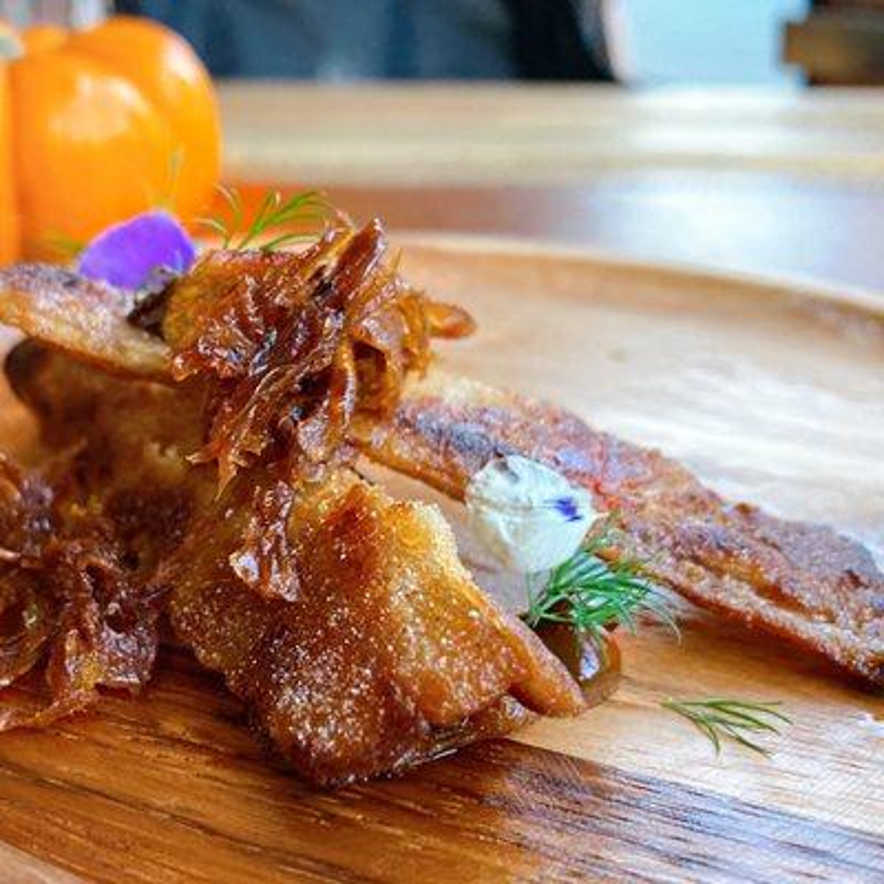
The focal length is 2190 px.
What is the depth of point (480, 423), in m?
0.334
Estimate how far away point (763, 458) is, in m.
0.389
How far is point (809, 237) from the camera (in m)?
0.568
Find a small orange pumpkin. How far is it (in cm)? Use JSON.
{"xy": [3, 142], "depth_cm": 47.6}
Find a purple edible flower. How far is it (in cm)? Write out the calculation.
Location: (140, 253)
Opposite edges: (78, 266), (191, 241)
Apparent span = sqrt((191 - 78)^2 + (266 - 241)^2) = 116 px
Physical span ≈ 2.0 cm
Depth = focal length * physical span / apparent span = 2190 * 2.0 / 116 = 37.8 cm
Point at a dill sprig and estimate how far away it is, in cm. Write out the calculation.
Location: (597, 593)
Opposite edges: (531, 593), (666, 600)
Apparent span = sqrt((666 - 531)^2 + (600 - 593)^2) = 135 px
Physical span ≈ 1.9 cm
Depth = focal length * physical span / apparent span = 2190 * 1.9 / 135 = 30.8 cm
